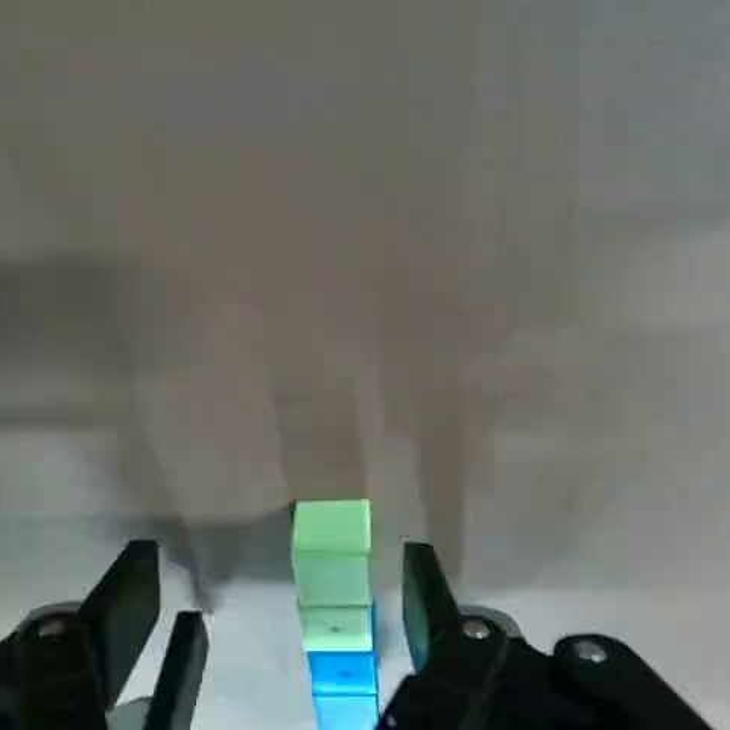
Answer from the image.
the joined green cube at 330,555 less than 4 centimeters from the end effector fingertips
yes

